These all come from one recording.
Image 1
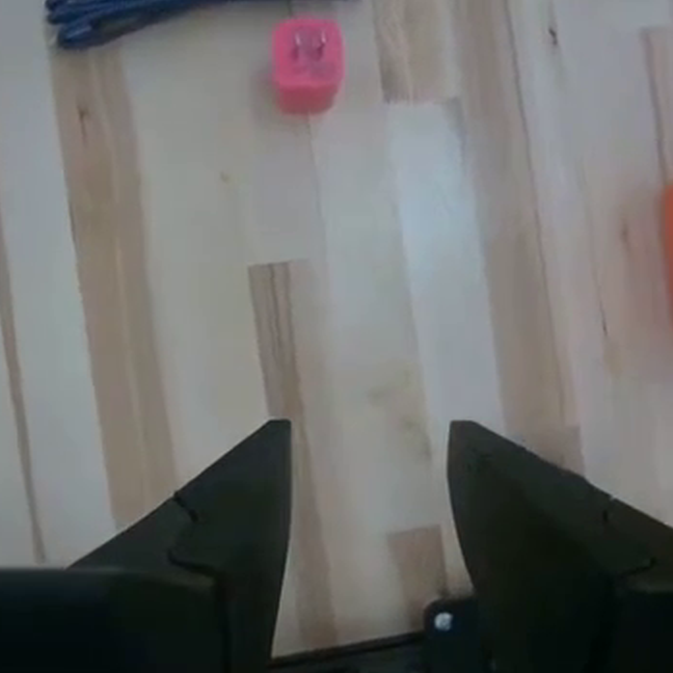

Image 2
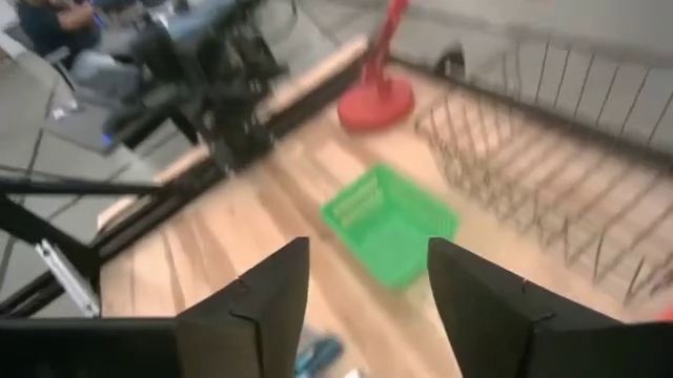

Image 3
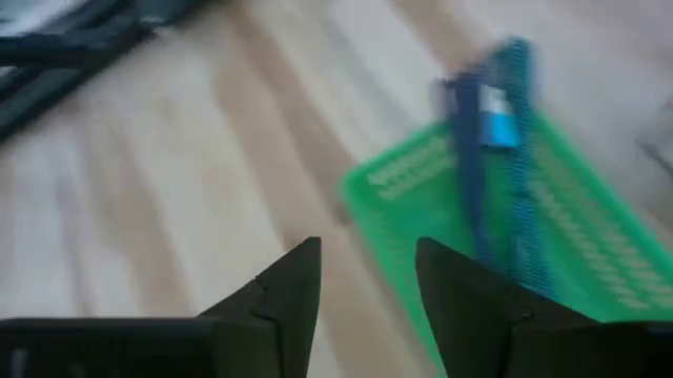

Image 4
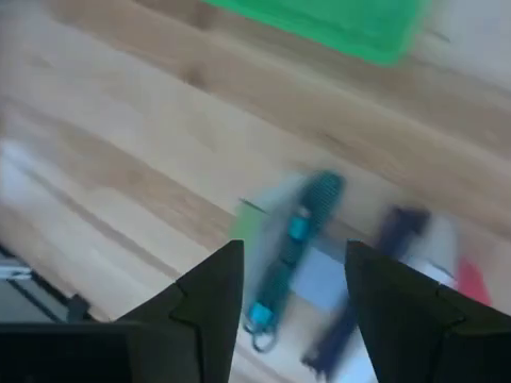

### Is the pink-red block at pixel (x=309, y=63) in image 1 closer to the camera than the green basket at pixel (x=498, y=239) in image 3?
No.

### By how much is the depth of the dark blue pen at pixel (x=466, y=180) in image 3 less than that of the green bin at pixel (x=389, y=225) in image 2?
11.9 in.

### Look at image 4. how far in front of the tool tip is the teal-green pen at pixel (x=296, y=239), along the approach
About 5.5 in.

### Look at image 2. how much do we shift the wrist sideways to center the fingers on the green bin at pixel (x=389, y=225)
Right 2.4 in.

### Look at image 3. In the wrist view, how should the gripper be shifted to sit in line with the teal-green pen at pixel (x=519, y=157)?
Right 3.3 in, up 0.4 in.

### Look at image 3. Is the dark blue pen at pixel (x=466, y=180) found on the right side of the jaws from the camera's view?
Yes.

